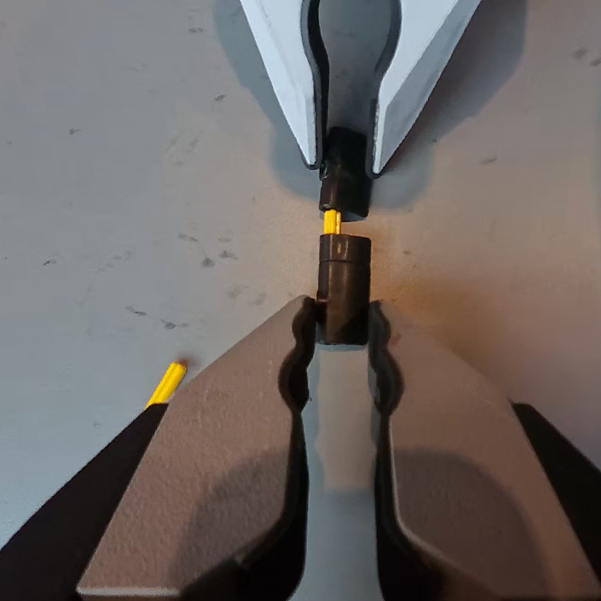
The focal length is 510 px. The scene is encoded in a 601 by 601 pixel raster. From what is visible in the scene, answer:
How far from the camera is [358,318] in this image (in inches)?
5.82

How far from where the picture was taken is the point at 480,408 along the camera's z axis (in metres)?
0.090

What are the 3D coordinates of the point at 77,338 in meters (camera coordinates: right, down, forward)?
(-0.066, 0.013, 0.161)

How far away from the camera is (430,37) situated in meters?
0.125

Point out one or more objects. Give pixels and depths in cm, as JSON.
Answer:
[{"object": "short black connector", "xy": [342, 272], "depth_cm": 14.9}, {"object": "short yellow axle", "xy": [333, 220], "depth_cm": 15.3}, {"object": "grey table", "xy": [31, 74], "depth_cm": 17.5}]

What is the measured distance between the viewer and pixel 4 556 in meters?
0.068

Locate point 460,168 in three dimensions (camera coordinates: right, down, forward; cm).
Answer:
(5.0, -4.0, 15.9)

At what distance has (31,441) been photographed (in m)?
0.157

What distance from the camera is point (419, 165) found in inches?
6.31

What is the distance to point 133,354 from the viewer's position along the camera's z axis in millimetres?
159

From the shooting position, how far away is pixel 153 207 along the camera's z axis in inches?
6.52
